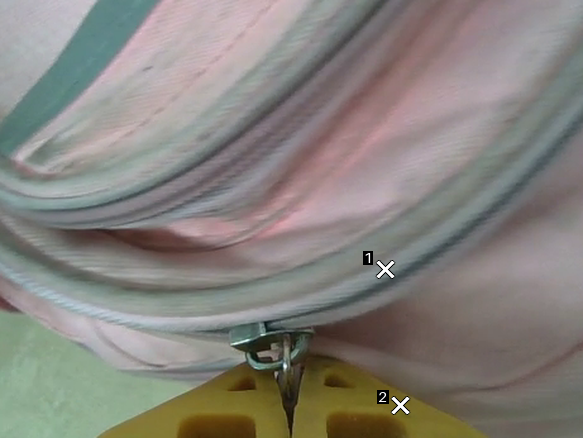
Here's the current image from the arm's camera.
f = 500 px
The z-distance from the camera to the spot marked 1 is 8.5 centimeters.
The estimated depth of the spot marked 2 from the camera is 7.4 centimeters.
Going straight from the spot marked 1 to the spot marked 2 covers 2.2 centimeters.
